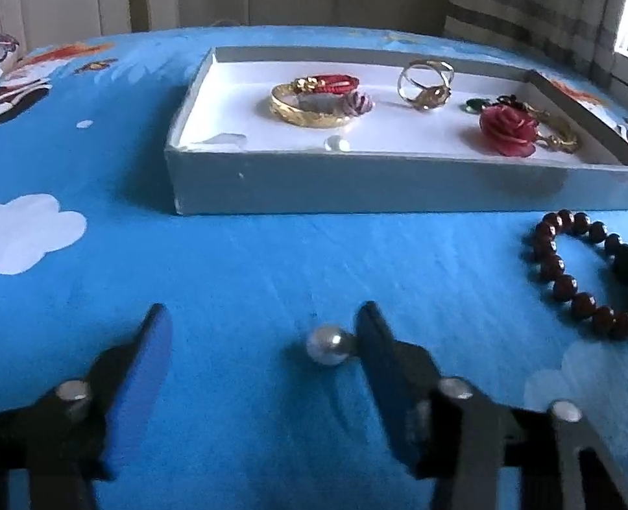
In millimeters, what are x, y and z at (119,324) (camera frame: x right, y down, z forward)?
(-68, 26, 129)

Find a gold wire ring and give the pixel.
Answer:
(425, 87)

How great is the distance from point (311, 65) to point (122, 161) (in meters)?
0.17

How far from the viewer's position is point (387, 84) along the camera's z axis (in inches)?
11.91

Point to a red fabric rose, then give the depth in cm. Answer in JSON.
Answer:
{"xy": [508, 132], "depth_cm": 22.7}

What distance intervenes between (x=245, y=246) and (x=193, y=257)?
2.2 cm

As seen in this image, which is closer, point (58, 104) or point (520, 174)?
point (520, 174)

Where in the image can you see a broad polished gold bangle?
[311,107]

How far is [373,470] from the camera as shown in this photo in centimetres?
10.2

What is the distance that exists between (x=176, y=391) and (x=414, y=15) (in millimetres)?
1069

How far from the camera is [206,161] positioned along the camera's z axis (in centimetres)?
15.5

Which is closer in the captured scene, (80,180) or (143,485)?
(143,485)

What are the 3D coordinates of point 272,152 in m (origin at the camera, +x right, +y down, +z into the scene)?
(-0.016, -0.041, 0.155)

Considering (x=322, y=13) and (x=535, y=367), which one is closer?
(x=535, y=367)

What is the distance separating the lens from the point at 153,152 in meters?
0.21

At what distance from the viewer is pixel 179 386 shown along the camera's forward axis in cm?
11.5

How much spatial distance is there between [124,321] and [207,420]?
0.05 metres

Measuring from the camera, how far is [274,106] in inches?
9.70

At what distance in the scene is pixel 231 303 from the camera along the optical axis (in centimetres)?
14.2

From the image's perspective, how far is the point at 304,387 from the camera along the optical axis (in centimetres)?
12.0
